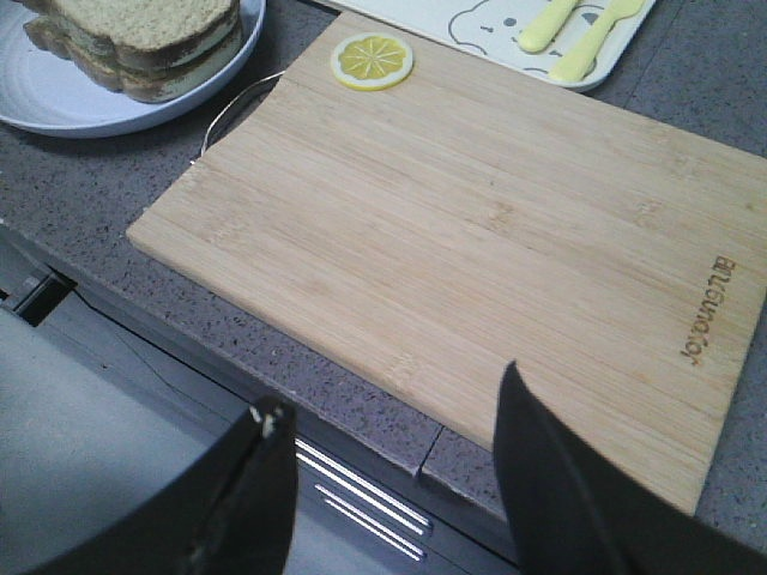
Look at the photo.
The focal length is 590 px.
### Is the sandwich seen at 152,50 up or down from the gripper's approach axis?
Up.

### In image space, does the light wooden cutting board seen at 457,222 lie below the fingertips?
Nope.

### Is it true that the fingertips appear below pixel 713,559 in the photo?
Nope.

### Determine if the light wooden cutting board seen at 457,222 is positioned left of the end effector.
Nope.

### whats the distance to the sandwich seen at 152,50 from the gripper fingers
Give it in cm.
35.2 cm.

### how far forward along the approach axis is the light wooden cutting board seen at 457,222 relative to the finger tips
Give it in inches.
9.3 in.

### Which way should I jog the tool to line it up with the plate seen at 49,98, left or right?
Left.

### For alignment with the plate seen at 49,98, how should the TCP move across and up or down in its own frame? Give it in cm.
Left by 24.4 cm, up by 3.8 cm.

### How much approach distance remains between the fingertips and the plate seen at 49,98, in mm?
347 mm.

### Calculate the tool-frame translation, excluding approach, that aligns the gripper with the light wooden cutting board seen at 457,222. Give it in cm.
Right by 4.0 cm, down by 2.2 cm.

